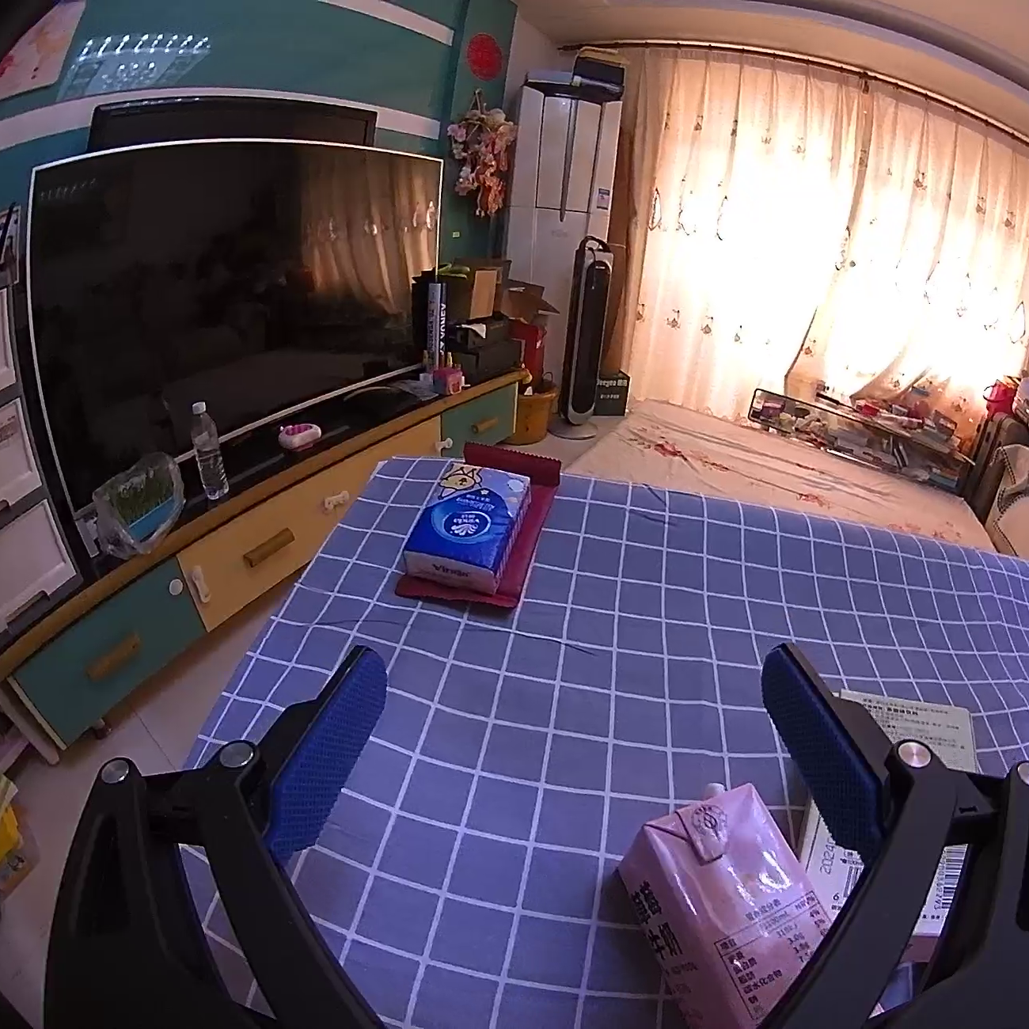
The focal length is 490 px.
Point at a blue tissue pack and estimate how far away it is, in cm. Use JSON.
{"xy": [460, 541], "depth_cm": 24.8}
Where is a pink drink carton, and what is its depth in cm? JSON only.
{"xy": [732, 920], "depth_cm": 8.7}
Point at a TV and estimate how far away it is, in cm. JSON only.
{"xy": [244, 276], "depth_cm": 98.5}
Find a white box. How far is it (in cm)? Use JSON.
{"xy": [833, 870], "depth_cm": 10.8}
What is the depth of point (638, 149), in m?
2.037
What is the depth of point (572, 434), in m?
2.199
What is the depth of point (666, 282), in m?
2.376
